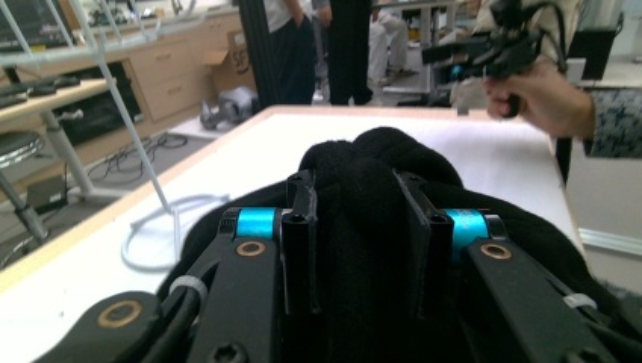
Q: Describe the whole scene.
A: A black gripper with bright blue parts is at a white table, with a bunched-up piece of black fabric between its jaws. A hand at the right holds another dark device, and several people stand or sit in the background. The room looks like a lab or workshop, with cabinets, a stool, a cardboard box and cables on the floor.
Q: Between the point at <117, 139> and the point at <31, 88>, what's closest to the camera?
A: the point at <31, 88>
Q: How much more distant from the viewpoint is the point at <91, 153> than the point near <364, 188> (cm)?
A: approx. 231 cm
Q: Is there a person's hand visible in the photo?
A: Yes, a hand is visible on the right side.
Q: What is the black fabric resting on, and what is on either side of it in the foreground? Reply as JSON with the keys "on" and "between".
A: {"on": "white table", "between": "gripper jaws"}
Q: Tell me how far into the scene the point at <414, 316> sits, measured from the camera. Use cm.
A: approx. 8 cm
